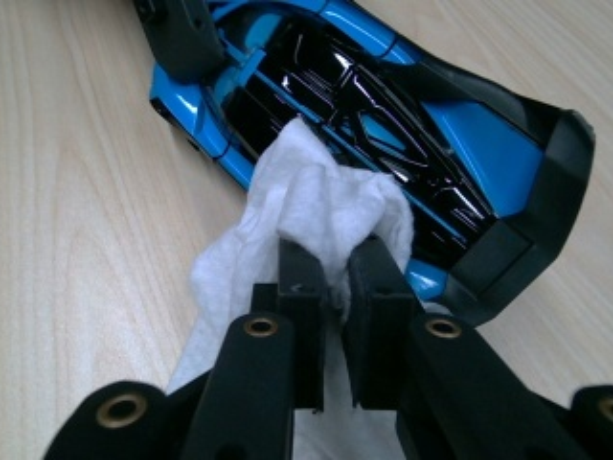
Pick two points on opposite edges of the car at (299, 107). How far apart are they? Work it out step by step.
True size: about 13.5 cm
Opposite edges: (146, 32), (566, 239)
Apparent size = sqrt((566 - 146)^2 + (239 - 32)^2) = 468 px
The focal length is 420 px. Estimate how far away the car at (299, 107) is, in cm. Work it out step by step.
Depth = focal length * true size / apparent size = 420 * 13.5 / 468 = 12.1 cm
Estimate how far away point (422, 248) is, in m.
0.12
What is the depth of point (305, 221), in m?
0.09
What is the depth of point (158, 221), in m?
0.14
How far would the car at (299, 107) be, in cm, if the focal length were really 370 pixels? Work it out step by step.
Depth = focal length * true size / apparent size = 370 * 13.5 / 468 = 10.7 cm
